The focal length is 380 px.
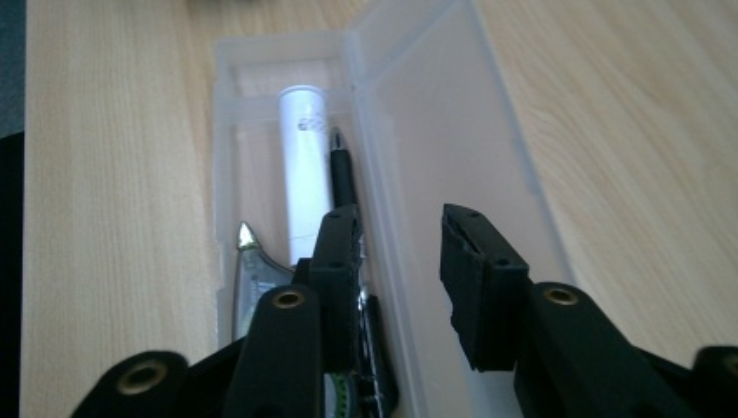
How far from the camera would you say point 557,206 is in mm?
199

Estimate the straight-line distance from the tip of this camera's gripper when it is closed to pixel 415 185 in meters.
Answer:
0.09

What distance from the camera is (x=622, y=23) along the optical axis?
10.00 inches

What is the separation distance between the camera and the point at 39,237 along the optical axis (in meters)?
0.18

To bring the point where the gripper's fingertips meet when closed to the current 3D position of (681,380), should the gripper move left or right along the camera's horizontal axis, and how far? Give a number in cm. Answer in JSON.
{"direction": "right", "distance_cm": 4.0}

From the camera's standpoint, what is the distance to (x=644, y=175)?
8.23 inches

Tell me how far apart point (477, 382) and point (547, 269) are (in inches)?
2.54

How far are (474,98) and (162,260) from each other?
188mm

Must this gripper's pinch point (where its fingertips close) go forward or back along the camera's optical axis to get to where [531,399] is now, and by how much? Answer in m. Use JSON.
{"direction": "back", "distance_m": 0.045}

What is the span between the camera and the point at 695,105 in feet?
0.76

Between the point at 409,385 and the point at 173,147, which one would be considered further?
the point at 173,147

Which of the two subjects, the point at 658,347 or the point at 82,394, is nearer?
the point at 82,394

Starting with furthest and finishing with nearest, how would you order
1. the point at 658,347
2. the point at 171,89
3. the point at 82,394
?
the point at 171,89 > the point at 658,347 > the point at 82,394

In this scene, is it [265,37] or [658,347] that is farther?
[265,37]

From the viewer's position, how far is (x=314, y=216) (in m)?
0.18

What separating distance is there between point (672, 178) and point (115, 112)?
310 millimetres

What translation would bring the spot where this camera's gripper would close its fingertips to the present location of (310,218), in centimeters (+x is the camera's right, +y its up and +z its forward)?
(-3.6, 0.2, 6.5)

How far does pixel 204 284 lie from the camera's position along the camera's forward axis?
0.567ft

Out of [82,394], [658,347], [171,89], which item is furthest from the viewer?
[171,89]

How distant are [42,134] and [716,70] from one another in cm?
40.0

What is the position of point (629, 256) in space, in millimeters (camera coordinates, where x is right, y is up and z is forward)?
(132, -24, 190)

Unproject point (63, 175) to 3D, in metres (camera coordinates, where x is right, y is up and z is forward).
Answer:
(-0.154, 0.017, 0.189)

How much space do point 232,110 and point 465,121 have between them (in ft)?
0.43

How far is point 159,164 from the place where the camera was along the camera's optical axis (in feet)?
0.64

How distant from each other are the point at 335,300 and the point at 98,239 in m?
0.16

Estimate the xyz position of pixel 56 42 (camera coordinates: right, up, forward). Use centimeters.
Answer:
(-18.3, 9.7, 22.1)

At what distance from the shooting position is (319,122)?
0.20 meters
